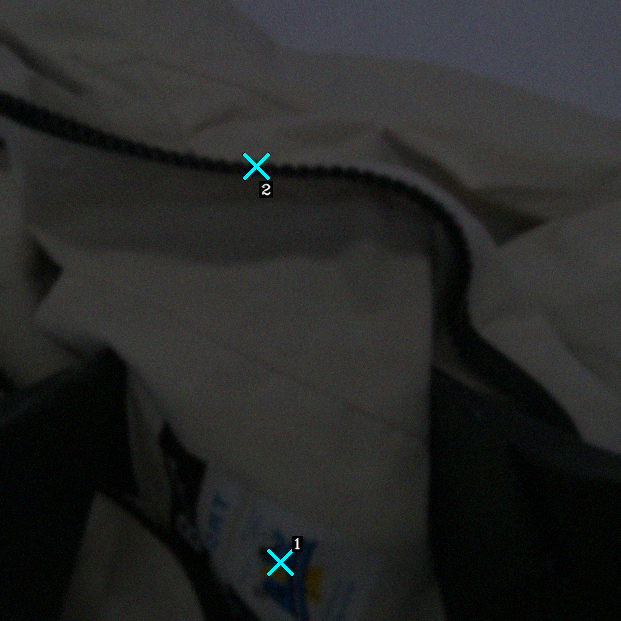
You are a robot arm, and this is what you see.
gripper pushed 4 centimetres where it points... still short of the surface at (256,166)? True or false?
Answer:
false
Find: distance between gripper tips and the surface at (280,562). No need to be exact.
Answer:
about 5 centimetres
